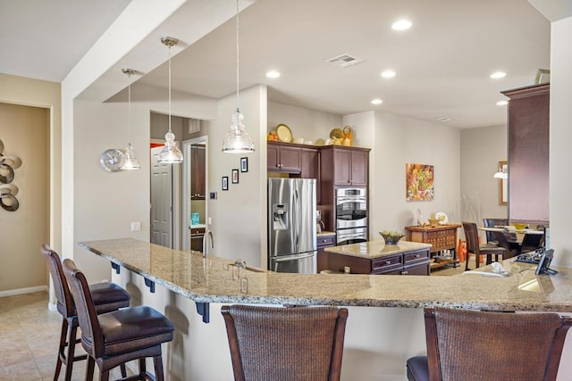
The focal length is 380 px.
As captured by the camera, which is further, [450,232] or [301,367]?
[450,232]

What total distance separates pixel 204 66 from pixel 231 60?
0.36 m

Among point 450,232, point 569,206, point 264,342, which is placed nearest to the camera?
point 264,342

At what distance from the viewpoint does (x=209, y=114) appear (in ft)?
18.1

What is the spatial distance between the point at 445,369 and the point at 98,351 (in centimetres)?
160

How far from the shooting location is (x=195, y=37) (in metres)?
2.54

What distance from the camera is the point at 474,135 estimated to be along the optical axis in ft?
27.4

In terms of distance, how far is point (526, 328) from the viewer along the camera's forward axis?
3.86ft

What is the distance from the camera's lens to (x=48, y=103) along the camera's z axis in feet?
14.9

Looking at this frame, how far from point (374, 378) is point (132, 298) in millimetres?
2183

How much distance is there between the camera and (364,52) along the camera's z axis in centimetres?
375

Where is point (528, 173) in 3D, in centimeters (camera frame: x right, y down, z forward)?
(146, -10, 229)

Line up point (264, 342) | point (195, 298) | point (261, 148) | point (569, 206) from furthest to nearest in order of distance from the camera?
1. point (261, 148)
2. point (569, 206)
3. point (195, 298)
4. point (264, 342)

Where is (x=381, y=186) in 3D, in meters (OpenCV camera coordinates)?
(1.67, -0.08, 6.66)

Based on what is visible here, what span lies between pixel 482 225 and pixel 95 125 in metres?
7.74

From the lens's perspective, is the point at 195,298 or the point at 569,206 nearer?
the point at 195,298

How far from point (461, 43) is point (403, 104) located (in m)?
2.55

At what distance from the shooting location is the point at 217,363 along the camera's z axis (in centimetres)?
202

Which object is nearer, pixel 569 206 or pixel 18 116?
pixel 569 206

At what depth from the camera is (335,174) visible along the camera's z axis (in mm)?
5883

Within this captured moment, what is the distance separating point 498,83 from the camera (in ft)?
16.1

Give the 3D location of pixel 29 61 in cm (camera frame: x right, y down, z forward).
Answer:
(-263, -133, 388)

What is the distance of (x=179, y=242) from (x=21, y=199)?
228 centimetres
